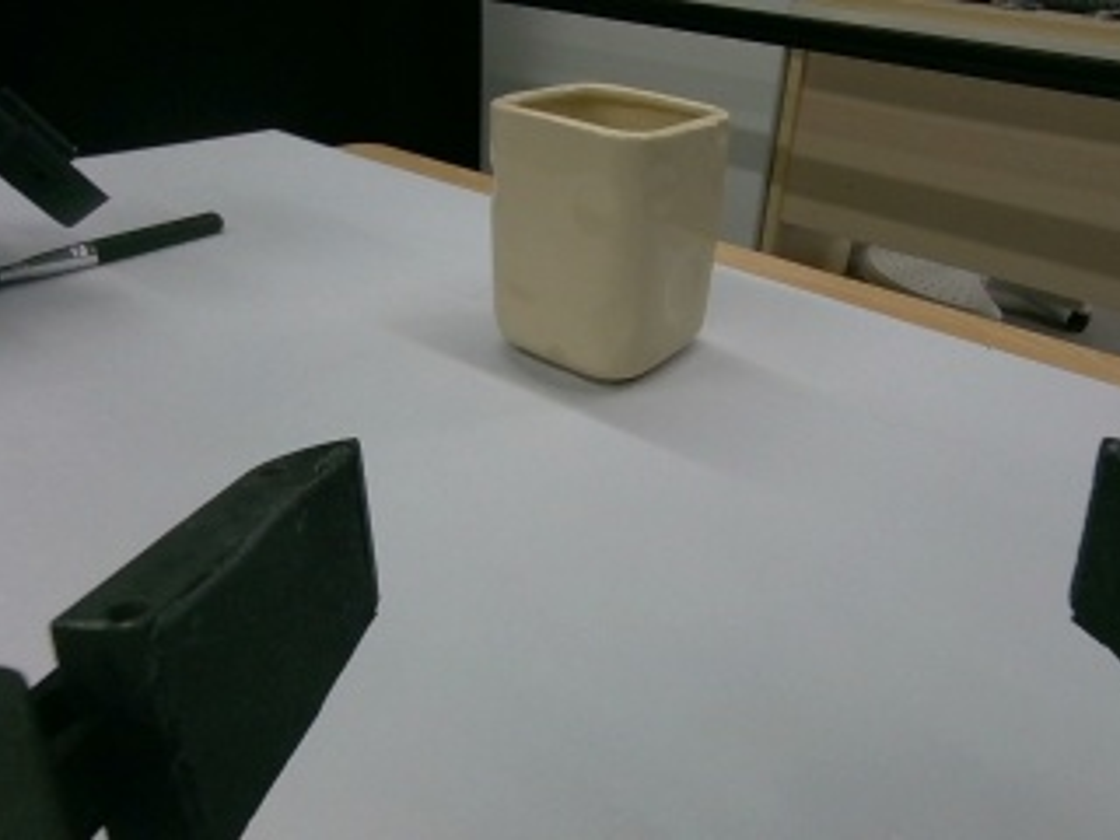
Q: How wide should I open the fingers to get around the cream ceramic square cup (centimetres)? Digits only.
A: 9.3
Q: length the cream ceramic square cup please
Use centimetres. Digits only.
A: 13.4
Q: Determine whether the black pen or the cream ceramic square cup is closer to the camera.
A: cream ceramic square cup
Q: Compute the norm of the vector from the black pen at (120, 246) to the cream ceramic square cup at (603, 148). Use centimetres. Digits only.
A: 29.4
